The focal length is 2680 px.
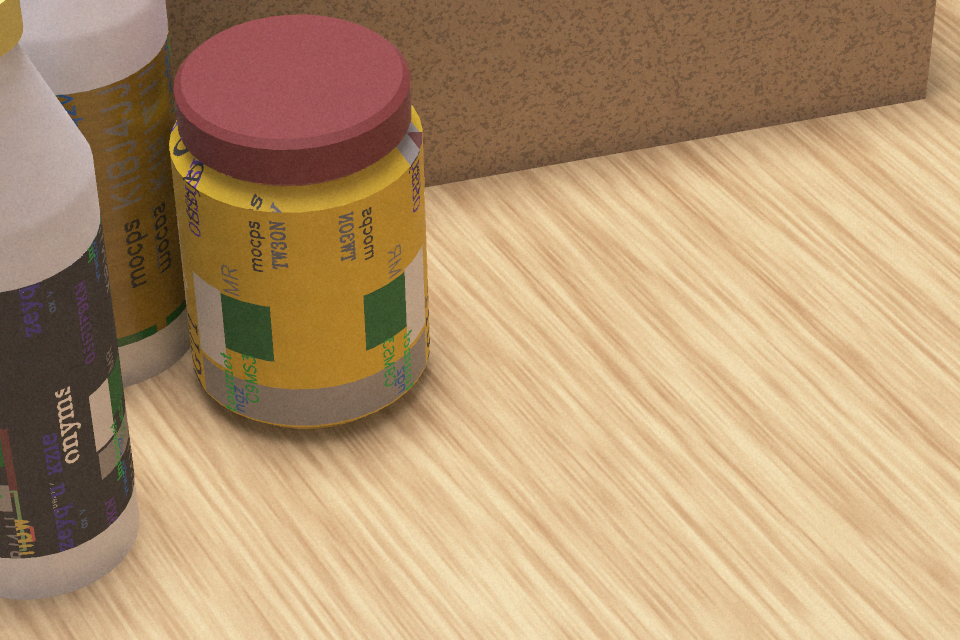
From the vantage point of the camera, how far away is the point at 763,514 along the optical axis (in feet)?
2.359

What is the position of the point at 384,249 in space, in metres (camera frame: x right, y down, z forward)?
(-0.025, -0.019, 0.713)

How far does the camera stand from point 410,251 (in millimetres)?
725

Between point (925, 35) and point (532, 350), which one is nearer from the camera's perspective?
point (532, 350)

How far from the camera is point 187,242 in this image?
2.368 ft

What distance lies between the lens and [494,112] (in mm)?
826

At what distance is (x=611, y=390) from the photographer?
0.759 meters

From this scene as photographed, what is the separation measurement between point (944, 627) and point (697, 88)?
22.3 cm

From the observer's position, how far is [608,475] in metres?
0.732

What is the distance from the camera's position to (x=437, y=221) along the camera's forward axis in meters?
0.822

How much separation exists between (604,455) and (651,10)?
0.509ft

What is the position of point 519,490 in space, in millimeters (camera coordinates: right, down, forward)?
(11, 46, 728)

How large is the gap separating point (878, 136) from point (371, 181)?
22.0cm

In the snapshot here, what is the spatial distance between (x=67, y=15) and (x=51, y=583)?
5.78 inches

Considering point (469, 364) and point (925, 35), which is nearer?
point (469, 364)

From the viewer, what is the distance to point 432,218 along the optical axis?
82.3 centimetres

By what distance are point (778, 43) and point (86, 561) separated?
0.284 meters

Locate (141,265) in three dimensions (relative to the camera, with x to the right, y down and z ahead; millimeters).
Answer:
(-94, -15, 742)

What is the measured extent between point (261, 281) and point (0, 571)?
0.101 meters

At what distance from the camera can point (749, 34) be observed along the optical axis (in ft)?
2.736
